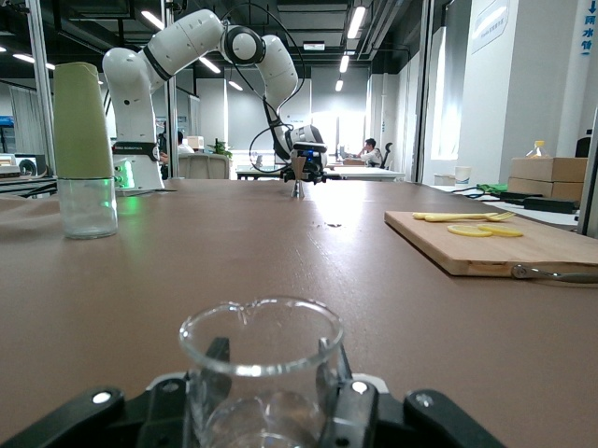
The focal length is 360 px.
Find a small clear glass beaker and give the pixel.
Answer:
[260, 359]

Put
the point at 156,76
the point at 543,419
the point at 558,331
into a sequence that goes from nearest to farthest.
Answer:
the point at 543,419
the point at 558,331
the point at 156,76

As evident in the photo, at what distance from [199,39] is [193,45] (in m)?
0.022

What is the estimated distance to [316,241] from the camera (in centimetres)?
50.6

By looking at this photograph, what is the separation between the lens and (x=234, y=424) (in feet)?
0.336

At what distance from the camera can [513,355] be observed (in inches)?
8.64

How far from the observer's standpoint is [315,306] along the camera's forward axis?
5.61 inches

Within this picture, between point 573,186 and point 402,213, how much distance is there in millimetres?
649

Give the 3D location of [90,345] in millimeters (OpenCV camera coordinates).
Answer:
(-130, 74, 221)

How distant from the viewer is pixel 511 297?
0.313 m

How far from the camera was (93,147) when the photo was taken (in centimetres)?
49.0

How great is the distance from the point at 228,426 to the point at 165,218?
0.605m

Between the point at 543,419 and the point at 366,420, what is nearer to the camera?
the point at 366,420

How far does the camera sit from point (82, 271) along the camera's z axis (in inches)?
14.15

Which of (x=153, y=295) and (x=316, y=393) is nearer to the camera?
(x=316, y=393)

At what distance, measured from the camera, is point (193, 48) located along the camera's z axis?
102.6 centimetres

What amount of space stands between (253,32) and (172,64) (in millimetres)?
251

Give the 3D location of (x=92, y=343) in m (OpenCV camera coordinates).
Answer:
(-0.130, 0.074, 0.224)
